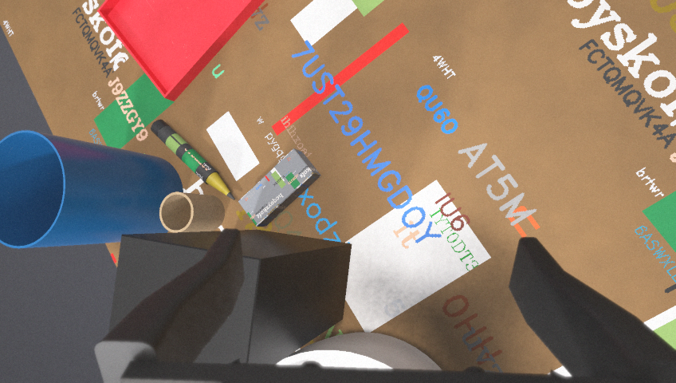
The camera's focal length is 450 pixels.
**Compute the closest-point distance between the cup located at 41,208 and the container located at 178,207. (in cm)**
roughly 1.4 cm

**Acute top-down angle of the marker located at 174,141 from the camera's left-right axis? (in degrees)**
roughly 40 deg

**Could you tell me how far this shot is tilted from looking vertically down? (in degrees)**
roughly 19 deg

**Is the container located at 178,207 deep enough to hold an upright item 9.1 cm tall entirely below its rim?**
nope

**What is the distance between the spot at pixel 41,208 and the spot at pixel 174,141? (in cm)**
roughly 13.4 cm

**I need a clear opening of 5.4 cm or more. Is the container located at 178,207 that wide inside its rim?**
nope

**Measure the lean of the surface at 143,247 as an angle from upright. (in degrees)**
roughly 90 deg

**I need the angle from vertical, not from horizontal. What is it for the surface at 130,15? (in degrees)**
roughly 90 deg

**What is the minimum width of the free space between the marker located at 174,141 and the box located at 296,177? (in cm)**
roughly 1.1 cm

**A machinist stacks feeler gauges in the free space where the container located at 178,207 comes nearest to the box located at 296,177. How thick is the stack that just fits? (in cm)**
roughly 2.8 cm

